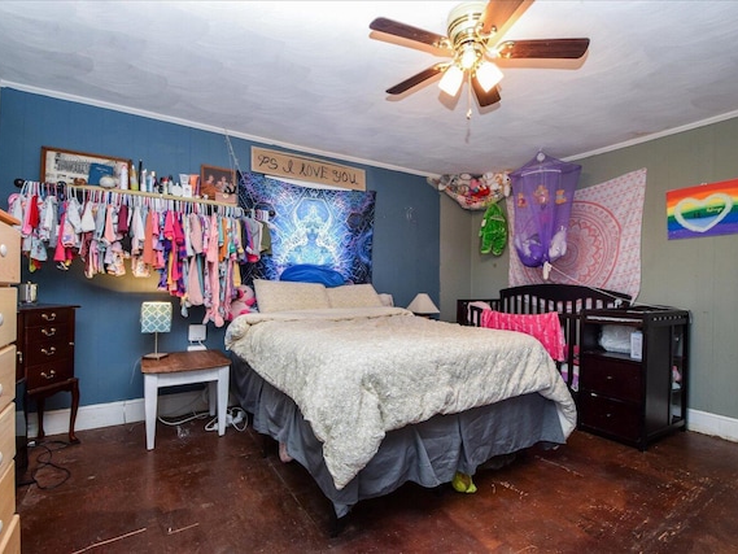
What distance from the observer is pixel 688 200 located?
3017 mm

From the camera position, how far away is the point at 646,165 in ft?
10.7

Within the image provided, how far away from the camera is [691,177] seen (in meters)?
3.01

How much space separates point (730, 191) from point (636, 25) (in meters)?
1.76

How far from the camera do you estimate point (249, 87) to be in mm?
2442

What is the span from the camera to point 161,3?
1700 millimetres

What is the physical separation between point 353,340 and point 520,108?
212 cm

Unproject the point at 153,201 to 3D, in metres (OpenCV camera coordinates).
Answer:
(-1.61, -0.56, 2.72)

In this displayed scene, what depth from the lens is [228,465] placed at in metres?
2.20

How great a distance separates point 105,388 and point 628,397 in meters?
3.75

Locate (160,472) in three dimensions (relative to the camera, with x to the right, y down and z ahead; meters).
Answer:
(-1.19, 1.11, 2.08)

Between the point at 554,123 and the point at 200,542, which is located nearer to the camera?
the point at 200,542

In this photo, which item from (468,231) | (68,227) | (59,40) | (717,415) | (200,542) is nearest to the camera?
(200,542)

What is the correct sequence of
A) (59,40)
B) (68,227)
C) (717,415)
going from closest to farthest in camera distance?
(59,40) < (68,227) < (717,415)

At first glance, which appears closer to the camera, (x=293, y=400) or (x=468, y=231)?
(x=293, y=400)

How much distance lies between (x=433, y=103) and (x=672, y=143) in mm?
2059

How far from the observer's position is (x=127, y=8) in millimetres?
1733

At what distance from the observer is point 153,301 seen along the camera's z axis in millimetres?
2767

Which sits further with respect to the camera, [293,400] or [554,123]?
[554,123]

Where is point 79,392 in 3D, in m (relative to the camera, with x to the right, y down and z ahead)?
(-2.06, 0.82, 2.57)

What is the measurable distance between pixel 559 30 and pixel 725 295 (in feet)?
7.75

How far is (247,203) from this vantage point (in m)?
3.24

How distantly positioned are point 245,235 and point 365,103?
1.40 m
